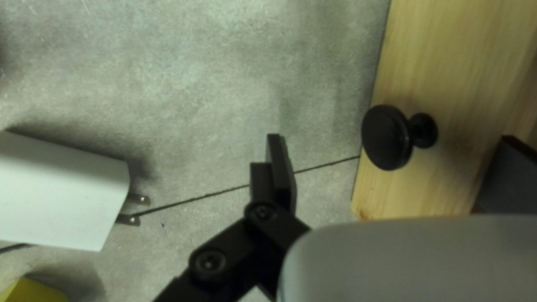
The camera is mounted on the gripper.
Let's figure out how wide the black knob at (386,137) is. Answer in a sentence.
The true width of the black knob at (386,137) is 1.3 inches.
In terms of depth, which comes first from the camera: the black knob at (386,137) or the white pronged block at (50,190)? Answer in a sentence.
Of the black knob at (386,137) and the white pronged block at (50,190), the one in front from the camera's view is the white pronged block.
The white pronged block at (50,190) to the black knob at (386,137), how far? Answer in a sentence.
The black knob at (386,137) lies at a distance from the white pronged block at (50,190) of about 5.9 inches.
